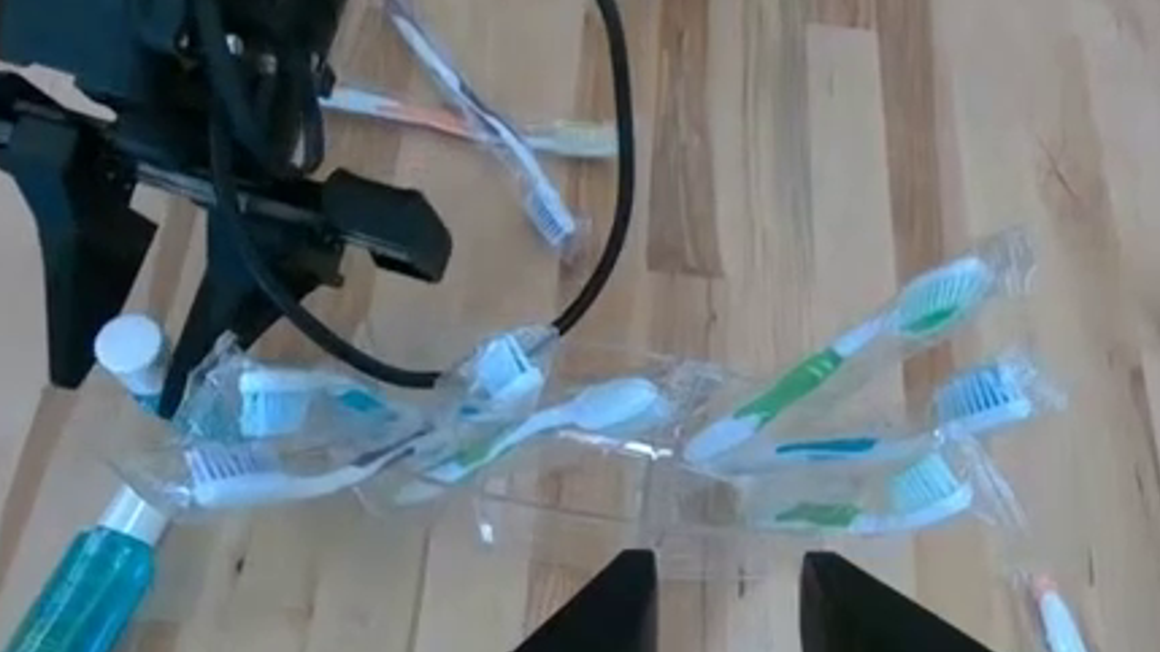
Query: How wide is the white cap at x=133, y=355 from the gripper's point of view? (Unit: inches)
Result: 0.9 in
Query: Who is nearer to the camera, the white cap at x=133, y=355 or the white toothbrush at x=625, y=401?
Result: The white toothbrush
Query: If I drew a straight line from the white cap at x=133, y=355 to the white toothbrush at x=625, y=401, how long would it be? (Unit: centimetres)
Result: 18.1 cm
